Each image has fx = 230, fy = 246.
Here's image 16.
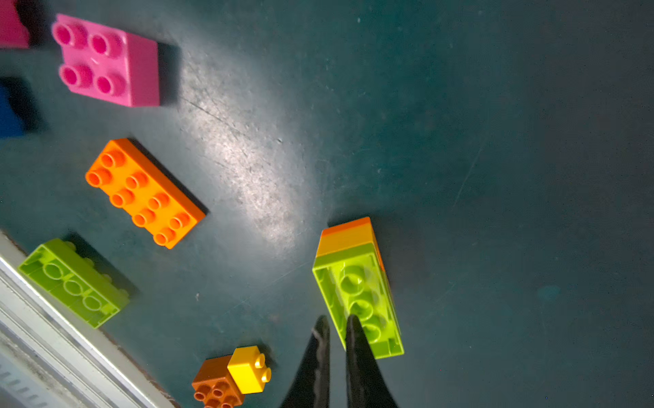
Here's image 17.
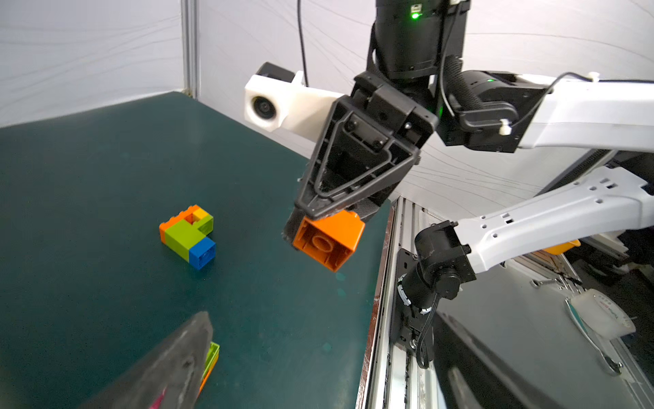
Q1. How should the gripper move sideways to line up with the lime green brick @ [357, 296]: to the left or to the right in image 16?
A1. Right.

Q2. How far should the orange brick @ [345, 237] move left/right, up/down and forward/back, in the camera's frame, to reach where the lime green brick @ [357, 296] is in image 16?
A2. 0.6 cm to the right / 2.7 cm down / 1.4 cm back.

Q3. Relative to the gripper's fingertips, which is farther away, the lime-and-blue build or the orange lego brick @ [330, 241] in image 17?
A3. The lime-and-blue build.

